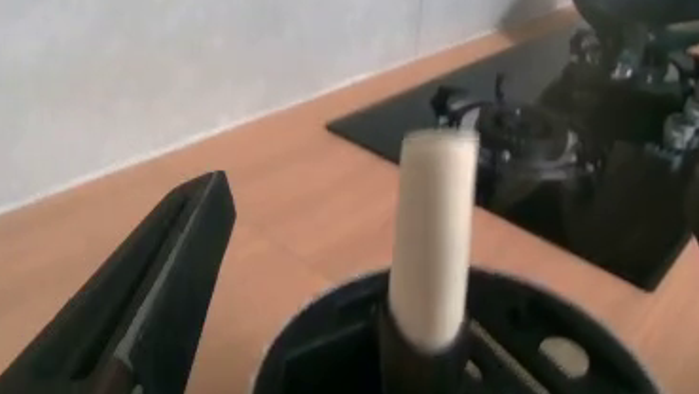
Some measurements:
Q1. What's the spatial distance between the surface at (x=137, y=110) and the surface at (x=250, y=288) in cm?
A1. 25.5

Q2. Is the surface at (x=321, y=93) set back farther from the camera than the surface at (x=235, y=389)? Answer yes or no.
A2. yes

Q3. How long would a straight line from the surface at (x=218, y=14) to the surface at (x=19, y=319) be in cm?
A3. 36.0

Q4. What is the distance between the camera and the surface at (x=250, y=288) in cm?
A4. 52.6

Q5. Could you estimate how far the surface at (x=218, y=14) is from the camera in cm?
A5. 67.4

